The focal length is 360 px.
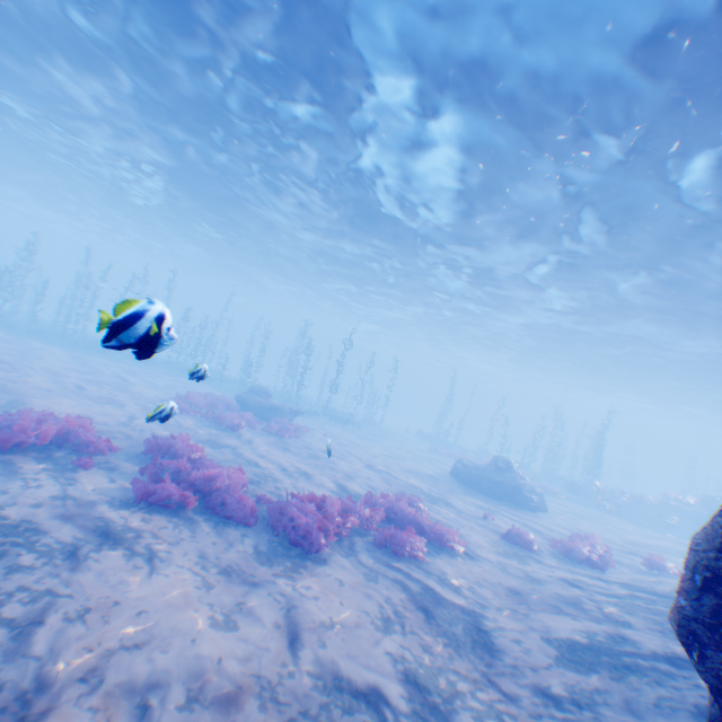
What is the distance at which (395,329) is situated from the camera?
169ft

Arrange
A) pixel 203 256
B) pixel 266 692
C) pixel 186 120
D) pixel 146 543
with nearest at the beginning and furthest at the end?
pixel 266 692, pixel 146 543, pixel 186 120, pixel 203 256

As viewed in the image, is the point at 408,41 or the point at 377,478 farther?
the point at 377,478

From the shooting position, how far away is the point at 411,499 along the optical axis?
1166 centimetres

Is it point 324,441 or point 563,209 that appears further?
point 324,441

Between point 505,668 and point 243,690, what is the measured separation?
3914mm

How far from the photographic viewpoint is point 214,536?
270 inches

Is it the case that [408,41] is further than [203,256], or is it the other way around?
[203,256]

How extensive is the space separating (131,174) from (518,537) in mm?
30749

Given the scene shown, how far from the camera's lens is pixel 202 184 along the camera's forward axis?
2272 centimetres

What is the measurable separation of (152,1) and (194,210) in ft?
60.0

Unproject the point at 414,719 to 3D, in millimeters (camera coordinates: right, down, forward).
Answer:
(620, 4143, 4176)

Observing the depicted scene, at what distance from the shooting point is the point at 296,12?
984 cm

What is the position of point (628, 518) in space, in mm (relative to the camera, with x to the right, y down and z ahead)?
(19552, 11484, 26344)

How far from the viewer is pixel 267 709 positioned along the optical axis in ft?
12.5

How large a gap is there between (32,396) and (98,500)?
7934 mm

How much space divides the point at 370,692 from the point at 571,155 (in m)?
14.6

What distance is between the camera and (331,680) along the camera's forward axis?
440 centimetres

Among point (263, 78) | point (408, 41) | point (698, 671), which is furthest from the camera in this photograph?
point (263, 78)

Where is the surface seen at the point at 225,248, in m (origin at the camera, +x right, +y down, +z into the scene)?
(-13.66, -11.28, 36.28)

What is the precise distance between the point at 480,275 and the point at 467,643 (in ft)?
69.5

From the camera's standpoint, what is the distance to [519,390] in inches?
3022

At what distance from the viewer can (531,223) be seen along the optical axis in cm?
1611
